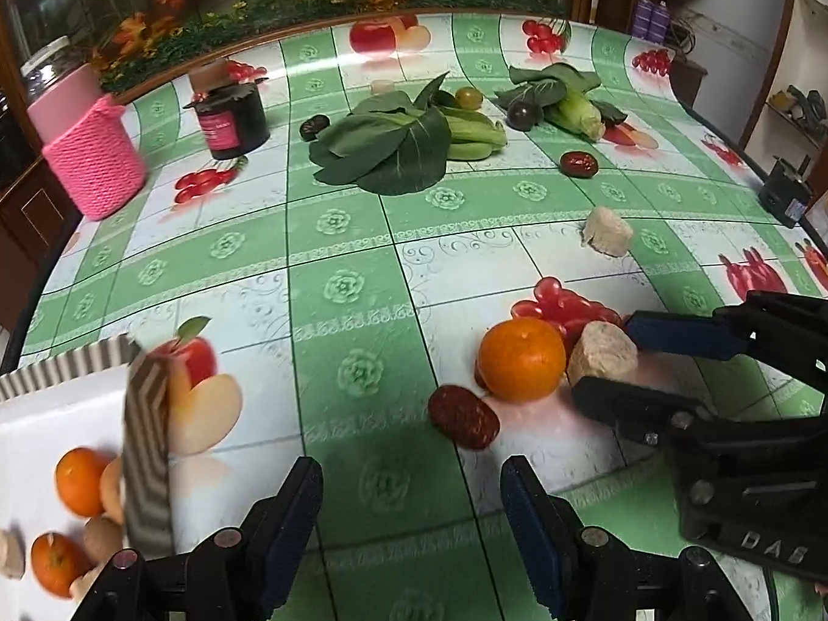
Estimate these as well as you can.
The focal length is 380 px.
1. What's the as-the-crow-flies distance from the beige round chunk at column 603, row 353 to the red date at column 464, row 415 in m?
0.063
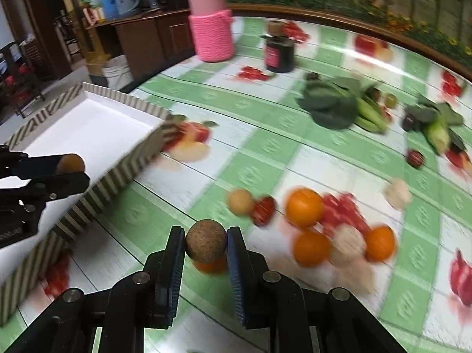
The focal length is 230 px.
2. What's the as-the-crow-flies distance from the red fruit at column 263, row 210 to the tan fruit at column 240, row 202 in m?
0.021
